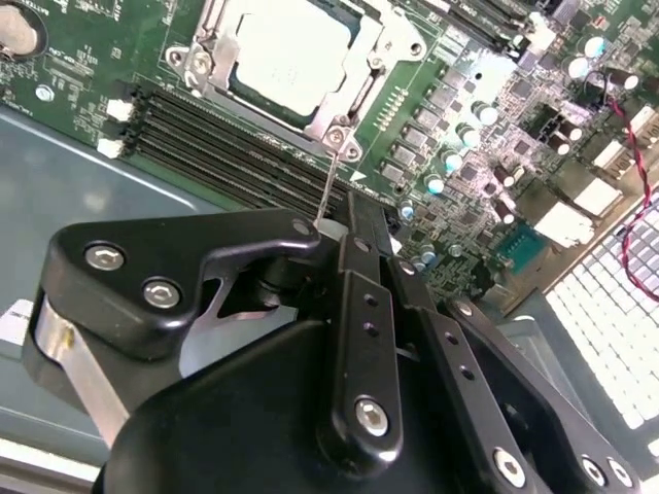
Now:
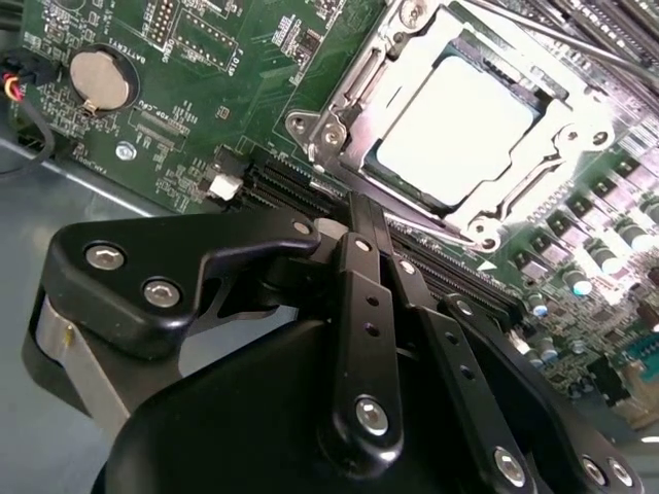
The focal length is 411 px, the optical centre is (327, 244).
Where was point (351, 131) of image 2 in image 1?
[213, 57]
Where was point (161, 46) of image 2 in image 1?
[59, 1]
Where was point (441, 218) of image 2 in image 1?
[302, 130]
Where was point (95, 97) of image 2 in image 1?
[10, 44]
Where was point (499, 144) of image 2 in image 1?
[331, 57]
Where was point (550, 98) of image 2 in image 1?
[361, 15]
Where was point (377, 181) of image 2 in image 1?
[245, 101]
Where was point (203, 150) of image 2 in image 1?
[106, 88]
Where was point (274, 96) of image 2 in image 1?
[153, 35]
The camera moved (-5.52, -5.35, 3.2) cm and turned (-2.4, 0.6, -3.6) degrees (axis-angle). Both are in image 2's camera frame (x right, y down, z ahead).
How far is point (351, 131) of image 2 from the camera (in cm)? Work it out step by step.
In image 1: (213, 57)
Lens distortion: small
Without the rotation = (213, 57) rotated by (2.4, -0.6, 3.6) degrees = (219, 28)
Parallax in x = 219 - 351 = -132 px
Pixels from centre = 219 - 327 = -108 px
Depth = (focal length * move right - pixels from centre * move ahead) / parallax = (411 * (-5.52) - (-108) * 3.2) / (-132) = (-2268.72 - (-345.6)) / (-132) = -1923.12 / (-132) = 14.6 cm
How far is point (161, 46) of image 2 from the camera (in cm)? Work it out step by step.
In image 1: (59, 1)
Lens distortion: small
Without the rotation = (59, 1) rotated by (2.4, -0.6, 3.6) degrees = (62, -42)
Parallax in x = 62 - 161 = -99 px
Pixels from centre = 62 - 327 = -265 px
Depth = (focal length * move right - pixels from centre * move ahead) / parallax = (411 * (-5.52) - (-265) * 3.2) / (-99) = (-2268.72 - (-848)) / (-99) = -1420.72 / (-99) = 14.4 cm
